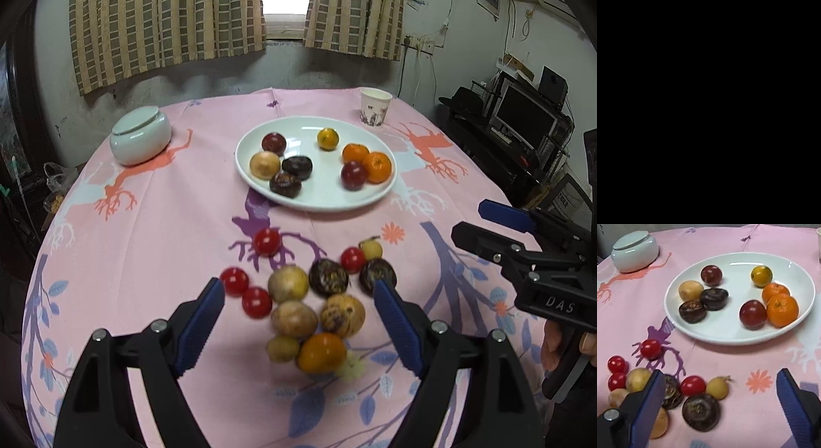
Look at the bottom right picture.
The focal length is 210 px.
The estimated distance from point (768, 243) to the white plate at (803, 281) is 20.0 cm.
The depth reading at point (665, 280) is 45.4 cm.
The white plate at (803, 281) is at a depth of 33.5 cm.
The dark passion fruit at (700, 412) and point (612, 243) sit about 158.1 cm from each other.
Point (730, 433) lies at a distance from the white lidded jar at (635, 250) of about 48.0 cm.
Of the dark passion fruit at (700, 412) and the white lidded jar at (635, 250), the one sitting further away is the white lidded jar.
